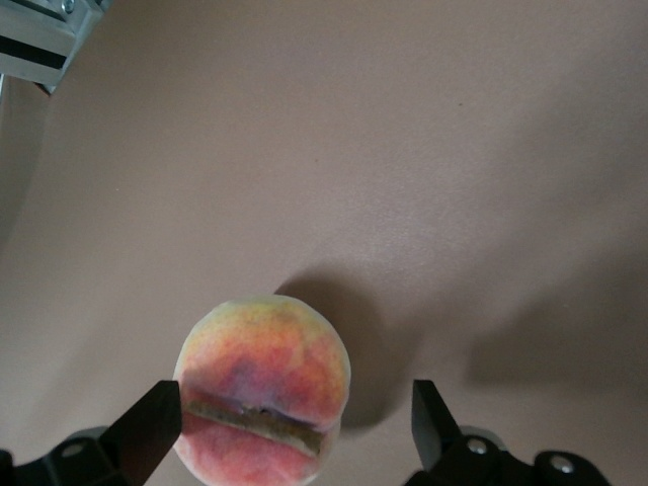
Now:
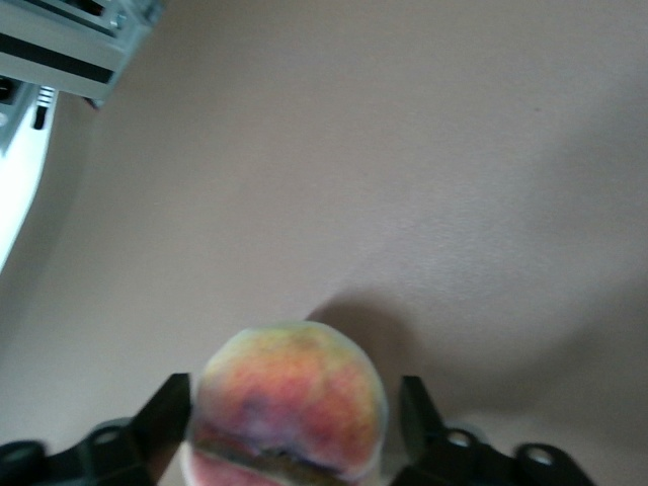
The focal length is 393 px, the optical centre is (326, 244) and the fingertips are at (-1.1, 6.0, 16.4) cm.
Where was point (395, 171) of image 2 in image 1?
[342, 158]
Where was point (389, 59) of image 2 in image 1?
[335, 55]
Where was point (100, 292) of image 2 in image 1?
[63, 276]
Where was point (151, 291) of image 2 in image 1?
[115, 273]
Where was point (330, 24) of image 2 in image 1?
[281, 20]
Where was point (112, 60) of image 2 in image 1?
[64, 45]
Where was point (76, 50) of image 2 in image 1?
[25, 34]
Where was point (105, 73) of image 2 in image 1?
[57, 58]
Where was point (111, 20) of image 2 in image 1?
[61, 4]
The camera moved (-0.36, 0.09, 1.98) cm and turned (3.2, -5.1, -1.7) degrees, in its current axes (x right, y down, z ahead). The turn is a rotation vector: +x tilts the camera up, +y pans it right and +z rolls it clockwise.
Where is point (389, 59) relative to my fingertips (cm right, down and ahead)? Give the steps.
Same point in image 1: (335, 55)
Lens distortion: small
Without the rotation = (335, 55) rotated by (-3.2, 5.1, 1.7) degrees = (375, 81)
Parallax in y = 81 - 59 = 22 px
Pixels from centre = 81 - 244 = -163 px
Depth = (focal length * move down - pixels from centre * move ahead) / parallax = (393 * 0.09 - (-163) * 1.98) / 22 = (35.37 - (-322.74)) / 22 = 358.11 / 22 = 16.3 cm
Right of the camera = (x - centre x) * depth / focal length = (389 - 326) * 16.3 / 393 = 2.6 cm
Down from the camera = (y - centre y) * depth / focal length = (59 - 244) * 16.3 / 393 = -7.7 cm
From the fingertips = (right, down, depth) - fingertips = (2.6, -7.7, 16.3) - (-1.1, 6.0, 16.4) = (3.7, -13.7, -0.1) cm
Between the fingers? no
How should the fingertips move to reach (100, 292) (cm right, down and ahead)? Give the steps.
Same point in image 1: (63, 276)
Lens distortion: small
Without the rotation = (63, 276) rotated by (-3.2, 5.1, 1.7) degrees = (109, 289)
Parallax in x = 109 - 100 = 9 px, too small to triangulate
Depth by eye ~ 28.1 cm
Right of the camera = (x - centre x) * depth / focal length = (100 - 326) * 28.1 / 393 = -16.2 cm
Down from the camera = (y - centre y) * depth / focal length = (292 - 244) * 28.1 / 393 = 3.4 cm
From the fingertips = (right, down, depth) - fingertips = (-16.2, 3.4, 28.1) - (-1.1, 6.0, 16.4) = (-15.1, -2.6, 11.7) cm
Between the fingers? no
